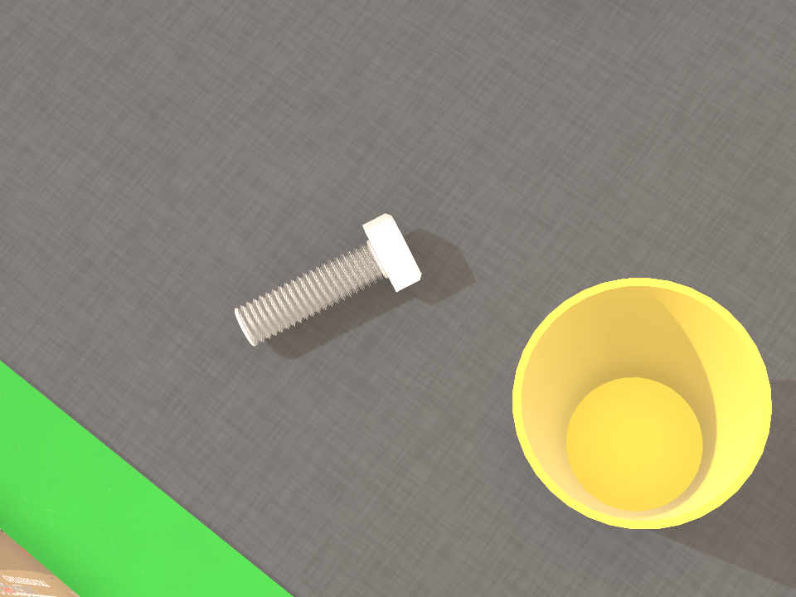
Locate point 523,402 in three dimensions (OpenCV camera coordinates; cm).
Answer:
(4.6, 3.8, 48.8)

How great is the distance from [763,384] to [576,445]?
12.2cm

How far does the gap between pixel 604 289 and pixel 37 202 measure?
0.995 ft

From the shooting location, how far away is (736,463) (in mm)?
485

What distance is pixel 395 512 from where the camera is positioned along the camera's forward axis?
23.02 inches

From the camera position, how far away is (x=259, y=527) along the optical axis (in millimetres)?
592

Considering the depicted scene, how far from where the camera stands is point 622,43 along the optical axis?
62.6 cm

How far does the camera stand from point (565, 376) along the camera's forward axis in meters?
0.541

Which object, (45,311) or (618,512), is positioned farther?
(45,311)

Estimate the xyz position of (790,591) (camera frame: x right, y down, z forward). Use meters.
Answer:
(0.164, 0.122, 0.552)

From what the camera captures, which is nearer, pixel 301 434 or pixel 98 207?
pixel 301 434

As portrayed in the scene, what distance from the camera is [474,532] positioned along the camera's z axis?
57.7 cm

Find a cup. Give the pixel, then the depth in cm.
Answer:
(642, 403), 57.7 cm

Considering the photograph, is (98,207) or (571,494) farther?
(98,207)

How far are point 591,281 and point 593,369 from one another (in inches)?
2.15

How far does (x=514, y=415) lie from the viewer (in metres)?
0.482

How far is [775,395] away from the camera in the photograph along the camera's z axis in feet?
1.881

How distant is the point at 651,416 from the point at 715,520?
0.168 feet
